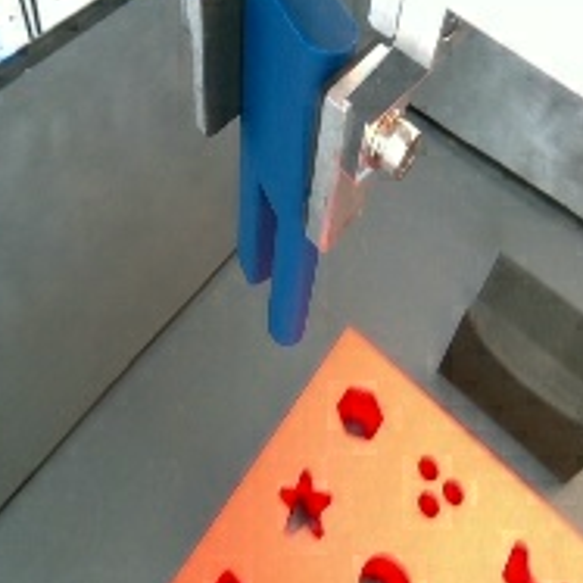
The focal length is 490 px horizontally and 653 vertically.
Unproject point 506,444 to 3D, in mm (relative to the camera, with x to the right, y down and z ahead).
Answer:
(184, 98, 444)

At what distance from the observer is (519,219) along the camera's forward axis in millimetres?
563

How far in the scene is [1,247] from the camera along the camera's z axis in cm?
36.8

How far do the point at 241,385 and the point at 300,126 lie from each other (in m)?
0.340

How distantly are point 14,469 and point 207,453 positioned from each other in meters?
0.158

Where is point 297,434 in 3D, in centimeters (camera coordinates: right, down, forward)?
(0.4, 8.2, 37.9)

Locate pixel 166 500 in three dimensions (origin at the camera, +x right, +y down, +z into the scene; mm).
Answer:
(-103, 129, 398)

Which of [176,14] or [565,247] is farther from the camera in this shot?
[565,247]

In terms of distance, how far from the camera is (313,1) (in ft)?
0.396

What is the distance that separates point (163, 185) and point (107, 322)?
109 mm

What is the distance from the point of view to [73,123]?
39.8 cm

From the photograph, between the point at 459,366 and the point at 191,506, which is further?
the point at 459,366

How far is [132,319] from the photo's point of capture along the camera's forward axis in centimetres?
44.0

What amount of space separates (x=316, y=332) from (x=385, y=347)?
65mm

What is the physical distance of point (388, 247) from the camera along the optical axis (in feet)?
1.746

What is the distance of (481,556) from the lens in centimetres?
35.2

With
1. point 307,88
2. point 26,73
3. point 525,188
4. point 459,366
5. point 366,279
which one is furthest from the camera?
point 525,188

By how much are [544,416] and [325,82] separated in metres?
0.368

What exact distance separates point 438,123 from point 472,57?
2.66 inches

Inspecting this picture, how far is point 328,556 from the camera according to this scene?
34.3cm

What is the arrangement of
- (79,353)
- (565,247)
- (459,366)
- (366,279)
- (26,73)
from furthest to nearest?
(565,247) > (366,279) > (459,366) > (79,353) > (26,73)

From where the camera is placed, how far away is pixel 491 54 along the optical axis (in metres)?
0.587

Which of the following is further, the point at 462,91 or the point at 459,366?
the point at 462,91
